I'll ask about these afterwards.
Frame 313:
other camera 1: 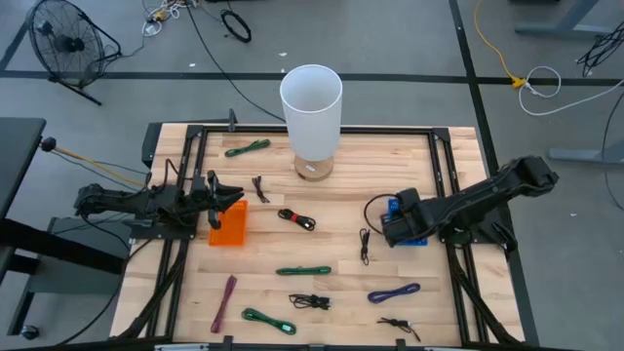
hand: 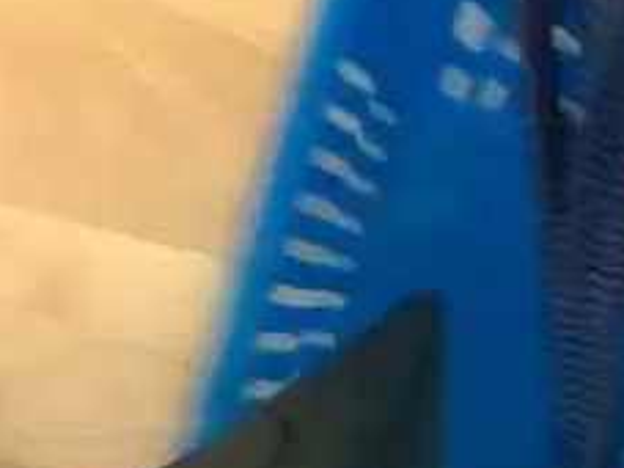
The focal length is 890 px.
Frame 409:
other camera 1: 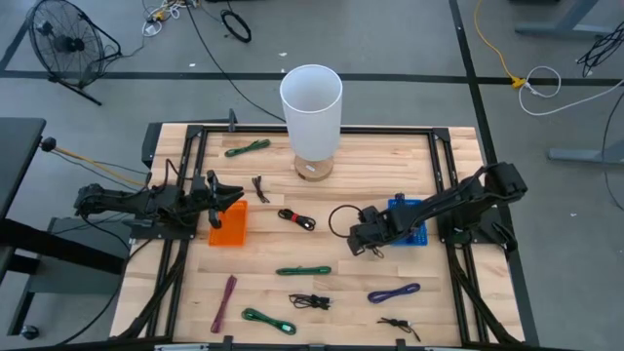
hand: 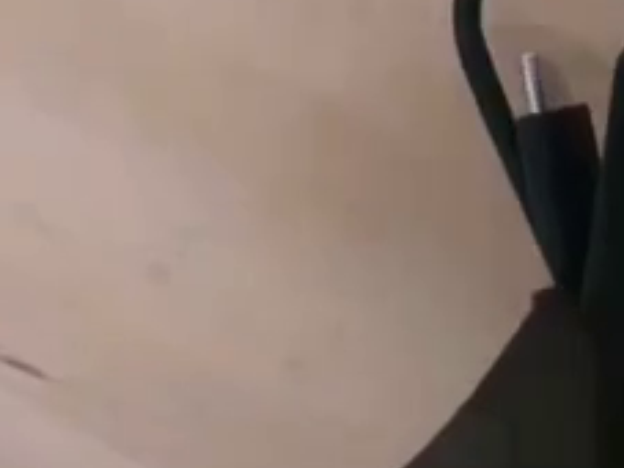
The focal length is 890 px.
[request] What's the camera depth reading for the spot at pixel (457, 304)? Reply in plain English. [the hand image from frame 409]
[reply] Seen from the camera, the spot at pixel (457, 304) lies at a depth of 0.135 meters.
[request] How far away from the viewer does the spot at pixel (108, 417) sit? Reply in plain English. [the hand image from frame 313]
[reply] The range from the camera to the spot at pixel (108, 417) is 0.182 meters.
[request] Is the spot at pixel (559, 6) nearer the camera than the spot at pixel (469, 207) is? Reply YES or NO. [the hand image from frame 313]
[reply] YES.
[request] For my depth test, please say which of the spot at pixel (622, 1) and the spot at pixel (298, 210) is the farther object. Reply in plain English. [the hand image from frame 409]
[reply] Given the spot at pixel (622, 1) and the spot at pixel (298, 210), the farther one from the lens is the spot at pixel (298, 210).
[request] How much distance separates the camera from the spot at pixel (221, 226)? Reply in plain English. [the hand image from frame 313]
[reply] The camera is separated from the spot at pixel (221, 226) by 0.182 meters.
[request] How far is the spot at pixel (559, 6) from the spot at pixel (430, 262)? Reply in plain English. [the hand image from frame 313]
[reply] The distance separating the spot at pixel (559, 6) and the spot at pixel (430, 262) is roughly 0.068 meters.
